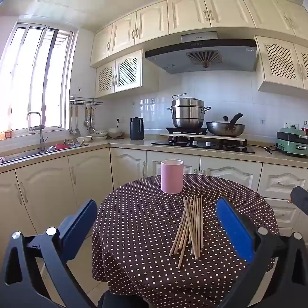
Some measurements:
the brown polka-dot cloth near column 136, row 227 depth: 0.326 m
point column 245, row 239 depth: 0.062 m
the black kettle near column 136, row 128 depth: 1.434 m
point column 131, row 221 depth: 0.353 m
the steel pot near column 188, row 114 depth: 1.084 m
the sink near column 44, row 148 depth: 1.088 m
